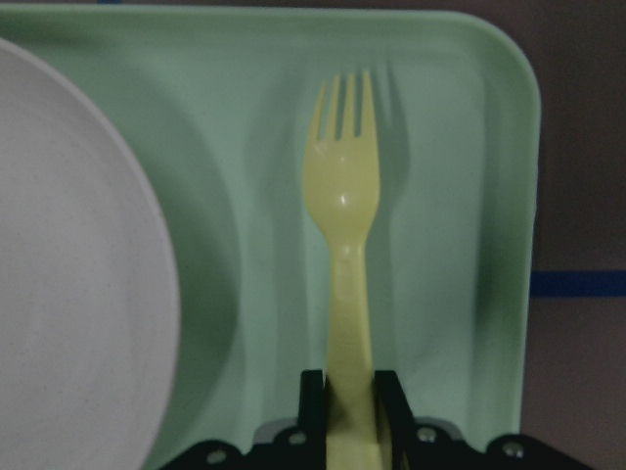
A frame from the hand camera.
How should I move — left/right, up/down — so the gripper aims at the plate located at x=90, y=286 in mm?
Left 97 millimetres, then up 37 millimetres.
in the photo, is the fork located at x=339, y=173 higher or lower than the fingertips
Higher.
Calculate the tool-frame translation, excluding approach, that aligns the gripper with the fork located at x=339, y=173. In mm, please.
Left 4 millimetres, then up 79 millimetres.
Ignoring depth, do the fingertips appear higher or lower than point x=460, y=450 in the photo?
Higher.
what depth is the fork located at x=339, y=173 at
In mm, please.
155 millimetres.
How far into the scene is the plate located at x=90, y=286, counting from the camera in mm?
172 millimetres.
